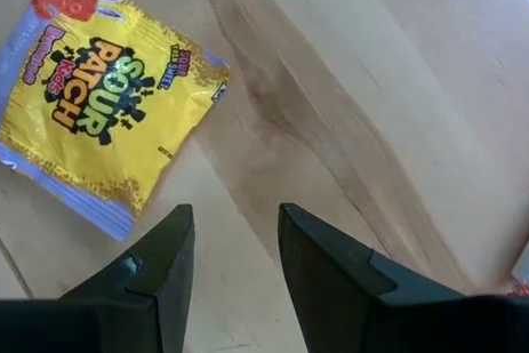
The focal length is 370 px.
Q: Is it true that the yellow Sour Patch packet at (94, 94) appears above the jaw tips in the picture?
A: yes
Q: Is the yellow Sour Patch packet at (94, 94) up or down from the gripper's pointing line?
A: up
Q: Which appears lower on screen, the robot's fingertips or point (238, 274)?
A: point (238, 274)
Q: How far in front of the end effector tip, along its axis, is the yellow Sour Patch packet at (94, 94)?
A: roughly 3.9 cm
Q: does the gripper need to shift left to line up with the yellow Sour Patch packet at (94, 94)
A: yes
